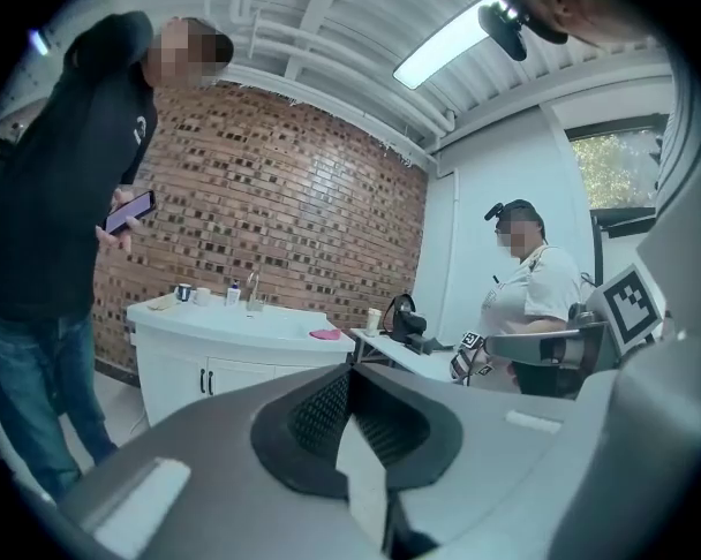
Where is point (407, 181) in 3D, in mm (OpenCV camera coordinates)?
(575, -1000, 1579)

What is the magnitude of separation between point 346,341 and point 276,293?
604 mm

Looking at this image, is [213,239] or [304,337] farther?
[213,239]

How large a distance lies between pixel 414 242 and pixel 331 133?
1.25m

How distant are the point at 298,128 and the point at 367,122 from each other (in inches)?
25.40

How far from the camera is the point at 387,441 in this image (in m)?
0.07

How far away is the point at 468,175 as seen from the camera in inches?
49.73

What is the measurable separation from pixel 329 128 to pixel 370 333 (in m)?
1.67

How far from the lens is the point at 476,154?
46.67 inches

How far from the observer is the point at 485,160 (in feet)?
3.63

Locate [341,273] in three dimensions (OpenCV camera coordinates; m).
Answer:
(-0.066, -0.049, 1.325)

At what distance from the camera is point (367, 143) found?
134.6 cm

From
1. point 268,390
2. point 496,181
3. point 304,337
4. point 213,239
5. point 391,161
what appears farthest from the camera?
point 391,161

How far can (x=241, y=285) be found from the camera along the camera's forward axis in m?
1.01

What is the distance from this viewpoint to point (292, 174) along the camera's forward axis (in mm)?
1099

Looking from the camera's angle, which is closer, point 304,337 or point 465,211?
point 304,337

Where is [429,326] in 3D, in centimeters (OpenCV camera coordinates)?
(69.3, 41.1, 142.4)

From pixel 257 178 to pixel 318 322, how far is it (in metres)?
1.06

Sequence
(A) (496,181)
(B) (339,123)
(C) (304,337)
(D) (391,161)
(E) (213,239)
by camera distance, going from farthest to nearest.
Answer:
(D) (391,161) → (B) (339,123) → (A) (496,181) → (E) (213,239) → (C) (304,337)

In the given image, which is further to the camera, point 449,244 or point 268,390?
point 449,244

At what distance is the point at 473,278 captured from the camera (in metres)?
1.16

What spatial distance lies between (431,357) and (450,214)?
1.26 meters

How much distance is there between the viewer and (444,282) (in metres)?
1.38
